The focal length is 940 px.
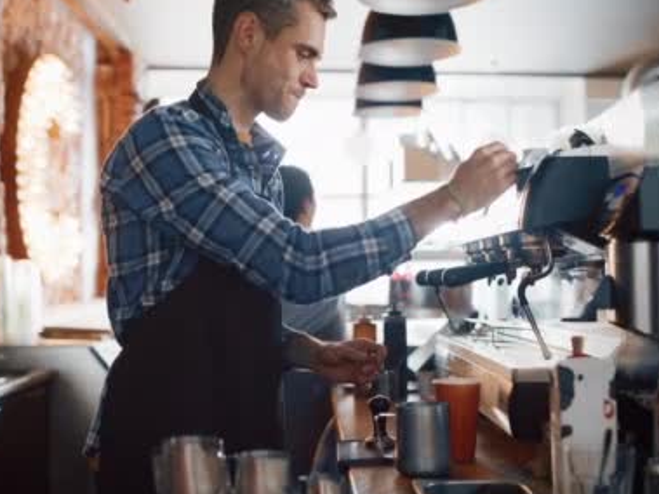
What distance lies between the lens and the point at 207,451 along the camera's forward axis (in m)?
1.20

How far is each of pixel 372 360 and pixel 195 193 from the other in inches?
23.8

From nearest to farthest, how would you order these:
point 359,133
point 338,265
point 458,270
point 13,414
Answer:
point 338,265
point 458,270
point 13,414
point 359,133

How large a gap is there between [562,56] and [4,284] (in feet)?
17.6

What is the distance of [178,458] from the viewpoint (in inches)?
46.8

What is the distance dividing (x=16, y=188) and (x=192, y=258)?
3.41 meters

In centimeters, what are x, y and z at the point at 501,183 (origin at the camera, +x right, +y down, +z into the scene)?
(28, -10, 156)

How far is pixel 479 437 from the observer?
2.04 meters

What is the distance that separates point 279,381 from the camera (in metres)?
1.72

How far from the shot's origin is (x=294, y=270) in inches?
60.4

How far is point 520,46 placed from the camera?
24.7 ft

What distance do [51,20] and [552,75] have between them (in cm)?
480

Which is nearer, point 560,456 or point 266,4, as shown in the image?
point 560,456

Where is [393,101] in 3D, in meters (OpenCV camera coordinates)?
(0.36, -0.82, 5.32)

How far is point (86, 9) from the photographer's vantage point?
6007mm

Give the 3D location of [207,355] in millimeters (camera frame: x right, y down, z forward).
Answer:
(-211, 188, 1626)

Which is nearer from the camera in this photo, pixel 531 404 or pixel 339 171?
pixel 531 404

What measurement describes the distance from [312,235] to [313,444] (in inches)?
89.0

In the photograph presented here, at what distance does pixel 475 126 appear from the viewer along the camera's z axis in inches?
365

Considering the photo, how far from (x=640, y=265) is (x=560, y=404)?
44cm

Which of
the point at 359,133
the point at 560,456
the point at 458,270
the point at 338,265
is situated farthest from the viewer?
the point at 359,133

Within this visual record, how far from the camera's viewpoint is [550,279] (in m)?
2.43

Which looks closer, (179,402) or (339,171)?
(179,402)
